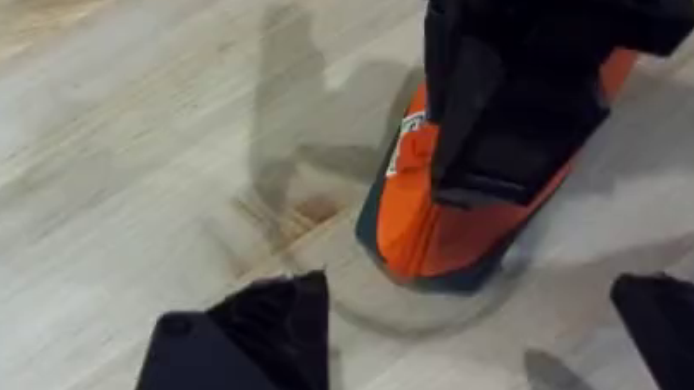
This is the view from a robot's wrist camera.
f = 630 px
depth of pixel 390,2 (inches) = 17.4
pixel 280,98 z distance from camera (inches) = 16.2
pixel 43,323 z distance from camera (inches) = 13.6
